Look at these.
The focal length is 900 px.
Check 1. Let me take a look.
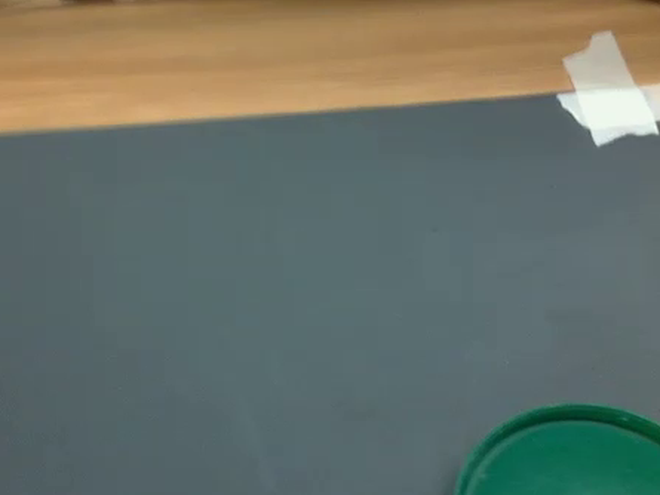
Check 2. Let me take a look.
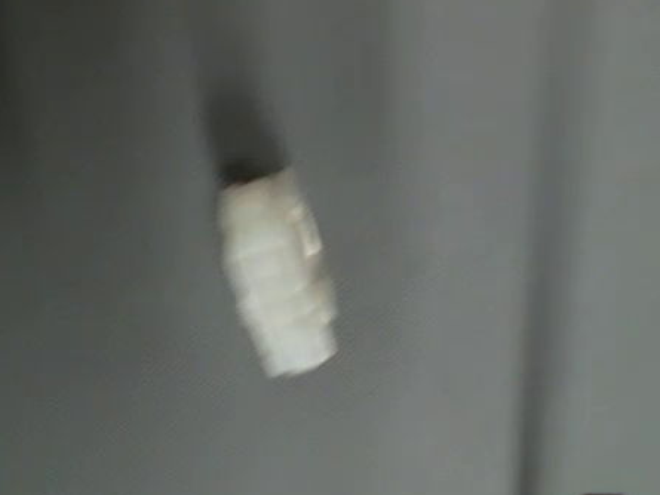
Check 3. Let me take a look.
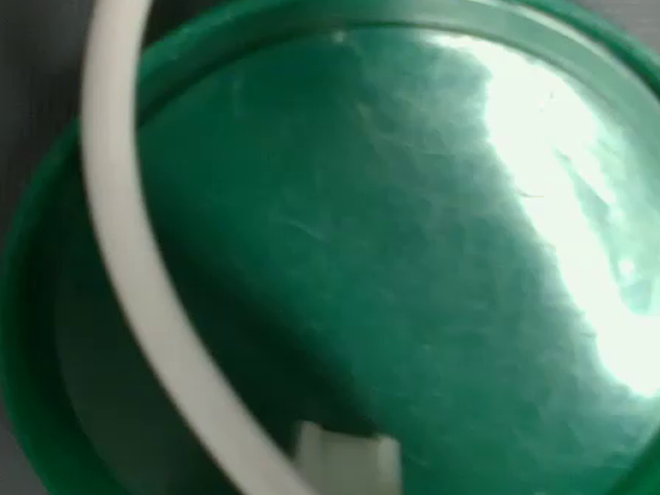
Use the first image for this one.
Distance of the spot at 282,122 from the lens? About 18.4 inches from the camera.
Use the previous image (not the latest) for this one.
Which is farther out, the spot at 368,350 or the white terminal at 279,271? It's the spot at 368,350.
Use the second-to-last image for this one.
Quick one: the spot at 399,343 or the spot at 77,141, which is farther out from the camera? The spot at 399,343 is the more distant one.
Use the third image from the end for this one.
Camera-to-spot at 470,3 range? Maybe 21.4 inches.
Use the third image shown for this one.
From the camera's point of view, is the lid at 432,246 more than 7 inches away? no
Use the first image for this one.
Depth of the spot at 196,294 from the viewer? Estimated at 14.9 inches.
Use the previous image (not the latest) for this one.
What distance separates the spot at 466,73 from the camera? About 6.2 inches.
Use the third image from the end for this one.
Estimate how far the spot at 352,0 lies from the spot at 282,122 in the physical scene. About 5.2 inches.
